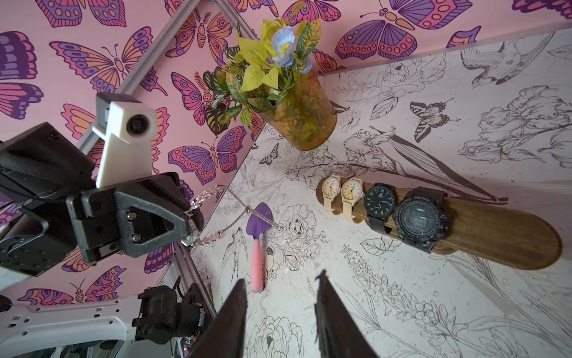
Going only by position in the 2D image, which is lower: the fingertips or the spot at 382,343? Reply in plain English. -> In the 2D image, the spot at 382,343 appears lower than the fingertips.
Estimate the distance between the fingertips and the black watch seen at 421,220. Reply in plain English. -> About 20.1 cm straight-line.
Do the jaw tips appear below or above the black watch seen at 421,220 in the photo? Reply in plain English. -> In the photo, the jaw tips are below the black watch seen at 421,220.
